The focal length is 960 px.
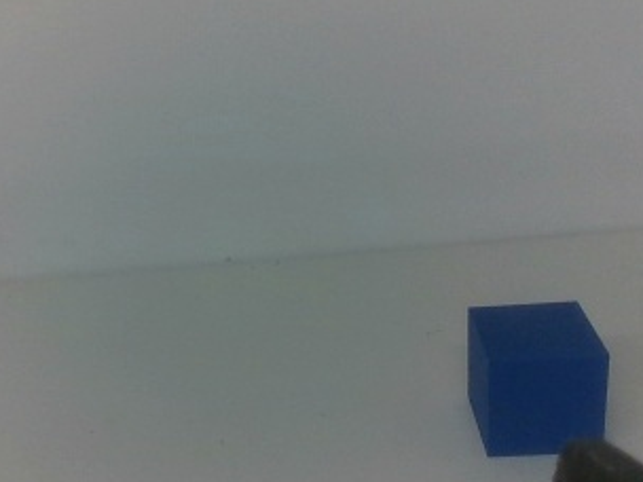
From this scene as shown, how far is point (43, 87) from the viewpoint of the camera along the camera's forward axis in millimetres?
586

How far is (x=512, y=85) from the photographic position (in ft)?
1.983

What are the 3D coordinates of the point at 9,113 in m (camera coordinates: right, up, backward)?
(-0.196, 0.081, -0.591)

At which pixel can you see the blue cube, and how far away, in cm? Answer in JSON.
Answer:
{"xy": [536, 377], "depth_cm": 40.9}

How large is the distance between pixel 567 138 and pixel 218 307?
24.2 cm

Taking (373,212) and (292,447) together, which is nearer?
(292,447)

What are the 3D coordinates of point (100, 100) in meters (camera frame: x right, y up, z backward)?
(-0.138, 0.088, -0.591)

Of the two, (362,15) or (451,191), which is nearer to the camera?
(362,15)

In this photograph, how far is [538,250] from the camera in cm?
62.9

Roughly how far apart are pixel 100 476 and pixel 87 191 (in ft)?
0.780

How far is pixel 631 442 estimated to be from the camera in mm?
436

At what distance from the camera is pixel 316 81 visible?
23.42 inches

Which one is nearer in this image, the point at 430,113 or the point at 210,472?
the point at 210,472

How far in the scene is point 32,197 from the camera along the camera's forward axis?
0.615m

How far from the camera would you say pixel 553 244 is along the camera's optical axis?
638 millimetres

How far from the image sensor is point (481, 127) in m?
0.614

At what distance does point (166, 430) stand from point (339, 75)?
250 mm

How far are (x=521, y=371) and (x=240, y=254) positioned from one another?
274 millimetres
